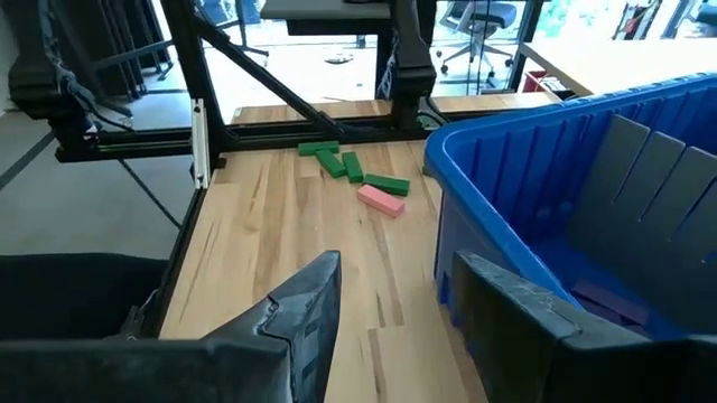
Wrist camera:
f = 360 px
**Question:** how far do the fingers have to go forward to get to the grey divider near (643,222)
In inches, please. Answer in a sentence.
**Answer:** That'd be 10.3 inches.

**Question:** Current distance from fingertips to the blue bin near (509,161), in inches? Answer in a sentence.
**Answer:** Distance is 12.0 inches.

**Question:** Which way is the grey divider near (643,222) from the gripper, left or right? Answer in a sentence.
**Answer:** That's right.

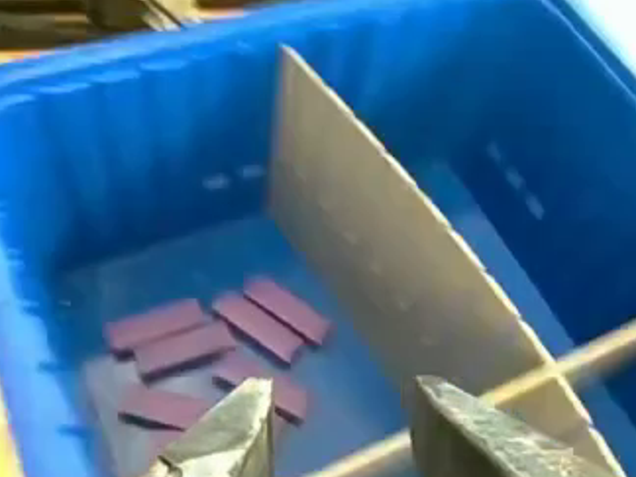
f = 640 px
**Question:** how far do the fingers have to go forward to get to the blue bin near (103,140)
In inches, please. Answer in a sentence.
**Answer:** That'd be 12.9 inches.

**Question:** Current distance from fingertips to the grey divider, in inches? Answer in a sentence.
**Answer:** Distance is 12.5 inches.

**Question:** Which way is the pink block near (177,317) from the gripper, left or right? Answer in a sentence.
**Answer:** That's left.

